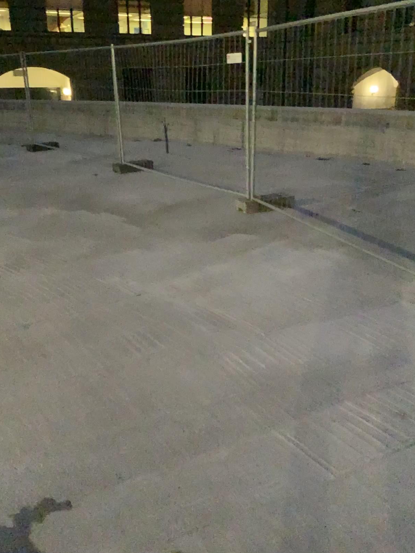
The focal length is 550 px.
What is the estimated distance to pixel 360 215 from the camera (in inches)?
181

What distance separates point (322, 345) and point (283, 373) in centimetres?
42

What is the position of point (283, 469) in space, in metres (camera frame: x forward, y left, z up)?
(2.22, -0.30, -0.77)

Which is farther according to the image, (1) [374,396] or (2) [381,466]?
(1) [374,396]

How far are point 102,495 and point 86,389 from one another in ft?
2.59

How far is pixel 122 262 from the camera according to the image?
185 inches

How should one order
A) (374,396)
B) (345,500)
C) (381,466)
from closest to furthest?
(345,500)
(381,466)
(374,396)

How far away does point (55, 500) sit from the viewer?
2.06 meters

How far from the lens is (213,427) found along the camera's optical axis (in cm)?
249

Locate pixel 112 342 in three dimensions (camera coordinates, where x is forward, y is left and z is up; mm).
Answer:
(3308, 568, -395)

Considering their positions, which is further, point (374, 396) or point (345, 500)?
point (374, 396)

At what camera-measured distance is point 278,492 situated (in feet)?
6.89

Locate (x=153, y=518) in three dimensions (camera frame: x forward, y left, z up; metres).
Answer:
(1.98, 0.19, -0.86)

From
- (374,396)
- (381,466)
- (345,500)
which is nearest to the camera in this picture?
(345,500)

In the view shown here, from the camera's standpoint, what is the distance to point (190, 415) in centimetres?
259

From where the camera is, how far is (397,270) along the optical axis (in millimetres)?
4454

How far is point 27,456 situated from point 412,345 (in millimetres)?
2187

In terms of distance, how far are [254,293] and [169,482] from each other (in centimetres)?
205

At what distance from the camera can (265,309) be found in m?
3.76

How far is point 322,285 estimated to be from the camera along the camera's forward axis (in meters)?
4.16

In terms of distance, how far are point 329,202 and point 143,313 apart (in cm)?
213

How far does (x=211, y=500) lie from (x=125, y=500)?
0.32m
